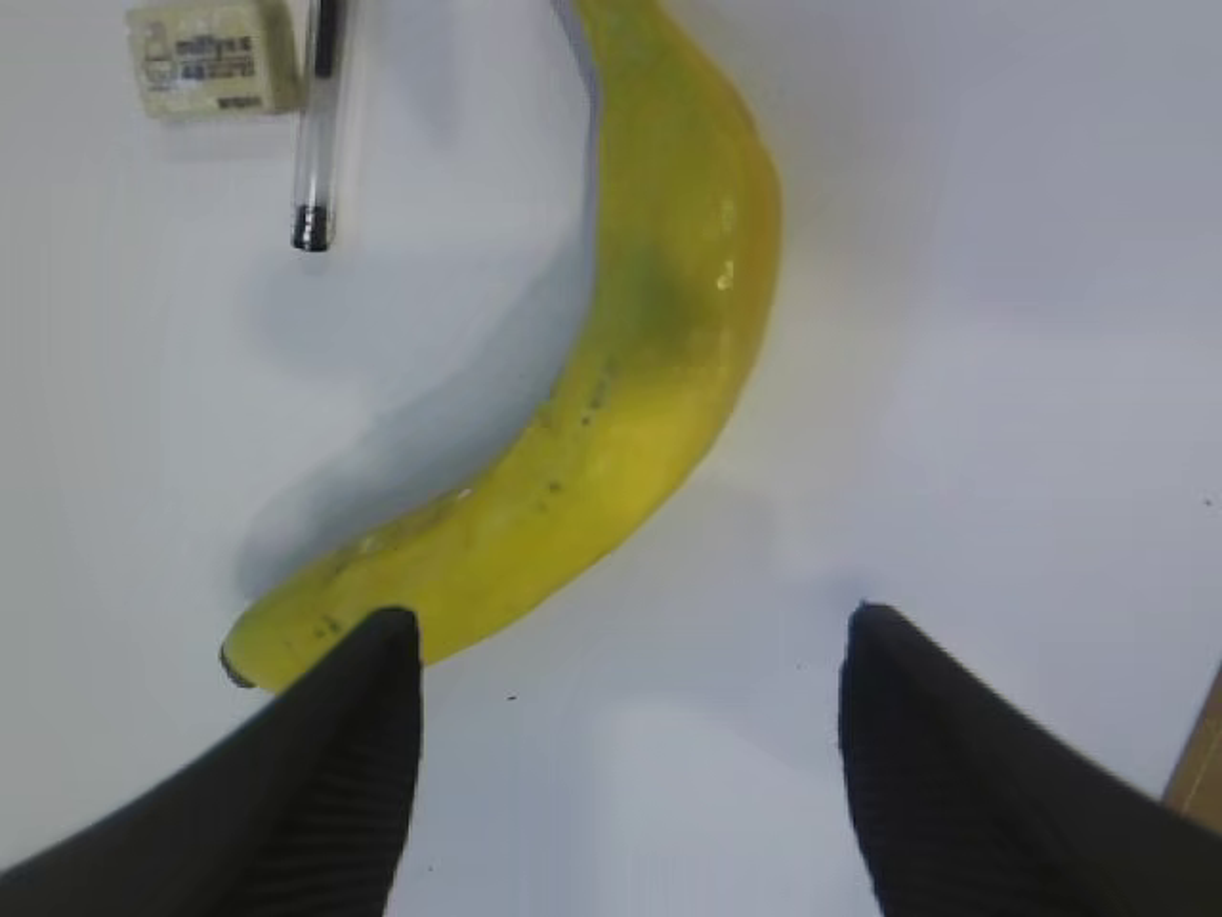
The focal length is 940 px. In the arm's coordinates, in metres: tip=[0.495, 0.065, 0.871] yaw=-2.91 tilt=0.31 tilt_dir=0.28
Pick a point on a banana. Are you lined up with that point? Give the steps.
Banana: pixel (631, 363)
Going straight down, the gripper lands at: (764, 416)
Gap right in the picture ≈ -0.018 m
Gap up in the picture ≈ 0.022 m
Picture right, in the arm's axes = (cos(yaw), sin(yaw)) = (cos(-2.91), sin(-2.91)) = (-0.973, -0.230)
Picture up, in the arm's axes = (-sin(yaw), cos(yaw)) = (0.230, -0.973)
Move = gap right × picture right + gap up × picture up = -0.018 × (-0.973, -0.230) + 0.022 × (0.230, -0.973) = (0.023, -0.017) m
Goal = tip + move = (0.495, 0.065) + (0.023, -0.017) = (0.518, 0.048) m
Distance to move = √(0.023² + (-0.017)²) = 0.029 m
Lined up (within 0.02 m)? 0.029 ≥ 0.02, so no
